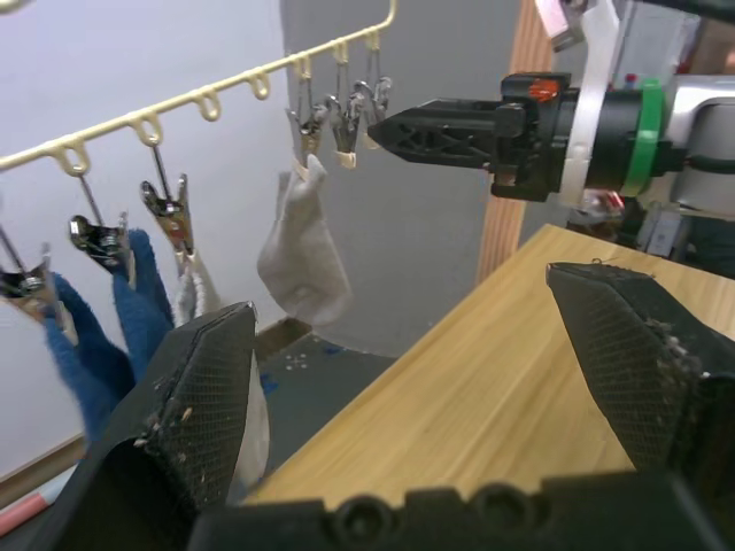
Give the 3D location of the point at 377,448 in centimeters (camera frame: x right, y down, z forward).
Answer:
(0.7, 14.6, 37.0)

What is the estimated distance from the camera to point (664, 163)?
20.6cm

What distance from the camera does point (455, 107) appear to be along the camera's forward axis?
235 mm

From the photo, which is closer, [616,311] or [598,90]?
[616,311]

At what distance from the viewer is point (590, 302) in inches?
3.42

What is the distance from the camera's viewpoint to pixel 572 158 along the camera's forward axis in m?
0.218

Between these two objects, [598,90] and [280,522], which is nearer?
[280,522]

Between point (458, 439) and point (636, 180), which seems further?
point (458, 439)

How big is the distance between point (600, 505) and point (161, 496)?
0.193 ft

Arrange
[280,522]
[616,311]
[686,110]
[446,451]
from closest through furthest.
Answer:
[280,522]
[616,311]
[686,110]
[446,451]

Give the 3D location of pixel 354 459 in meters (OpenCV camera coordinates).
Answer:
(-0.011, 0.151, 0.360)

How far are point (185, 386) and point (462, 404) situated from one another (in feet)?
1.225

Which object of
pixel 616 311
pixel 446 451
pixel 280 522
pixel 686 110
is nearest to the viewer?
pixel 280 522

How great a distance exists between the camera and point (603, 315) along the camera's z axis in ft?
0.269

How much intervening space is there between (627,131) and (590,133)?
16mm

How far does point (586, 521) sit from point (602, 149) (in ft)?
0.668

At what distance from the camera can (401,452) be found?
0.366 meters

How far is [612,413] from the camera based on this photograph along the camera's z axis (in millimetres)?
82

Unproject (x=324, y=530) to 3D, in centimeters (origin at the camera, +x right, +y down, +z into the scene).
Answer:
(-0.5, 3.0, 5.2)

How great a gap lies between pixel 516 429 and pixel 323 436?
164 mm

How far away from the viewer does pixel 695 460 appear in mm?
63

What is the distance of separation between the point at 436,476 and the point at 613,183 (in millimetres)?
250

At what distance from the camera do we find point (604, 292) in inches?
3.21
